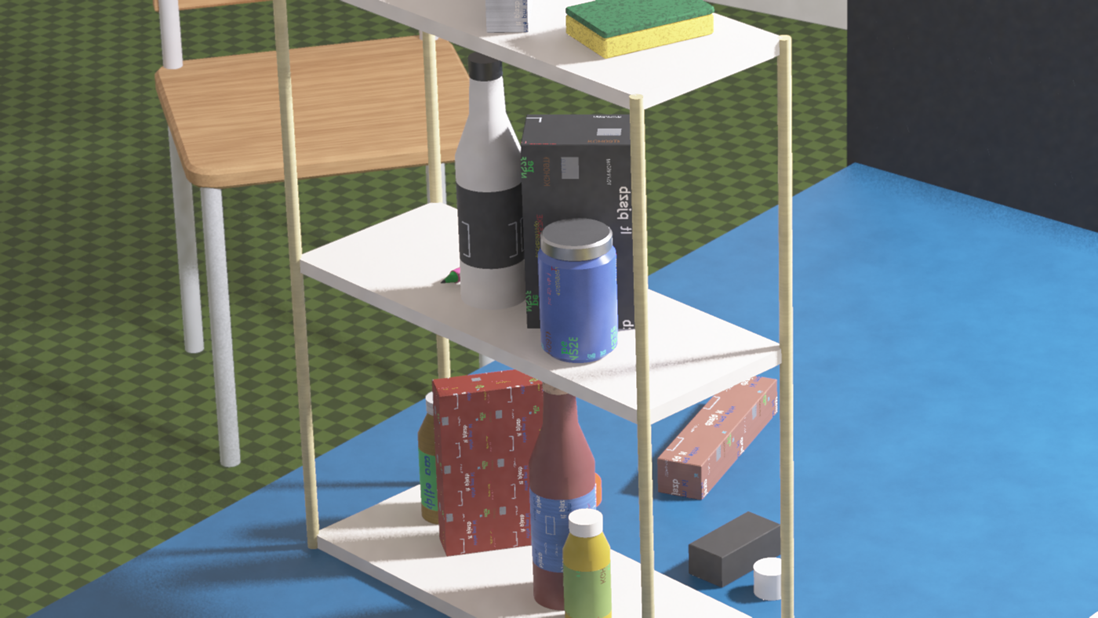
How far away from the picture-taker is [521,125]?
6.867 m

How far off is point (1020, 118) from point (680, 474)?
767 millimetres

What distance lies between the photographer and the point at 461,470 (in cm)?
378.9

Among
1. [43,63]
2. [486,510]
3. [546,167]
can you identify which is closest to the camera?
[546,167]

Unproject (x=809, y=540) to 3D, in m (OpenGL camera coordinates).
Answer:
(0.247, -0.220, -3.861)

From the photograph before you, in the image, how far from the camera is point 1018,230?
176.38 inches

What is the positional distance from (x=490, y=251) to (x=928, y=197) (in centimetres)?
107.3

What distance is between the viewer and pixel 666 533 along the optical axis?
388.2 centimetres

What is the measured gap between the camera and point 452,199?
259.84 inches

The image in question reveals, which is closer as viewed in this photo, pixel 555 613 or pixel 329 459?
pixel 555 613

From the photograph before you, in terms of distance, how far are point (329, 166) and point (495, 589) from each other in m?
1.919

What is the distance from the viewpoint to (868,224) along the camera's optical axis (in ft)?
14.787

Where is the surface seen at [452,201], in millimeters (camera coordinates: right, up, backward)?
(-157, 173, -6592)

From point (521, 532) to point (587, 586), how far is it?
181 millimetres

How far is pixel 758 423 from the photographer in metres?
4.054

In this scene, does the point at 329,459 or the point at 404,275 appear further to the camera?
the point at 329,459

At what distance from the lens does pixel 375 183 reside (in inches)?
262.45

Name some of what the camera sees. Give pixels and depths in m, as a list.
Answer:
- sponge [637,23]: 3.397 m
- jar [577,290]: 3.497 m
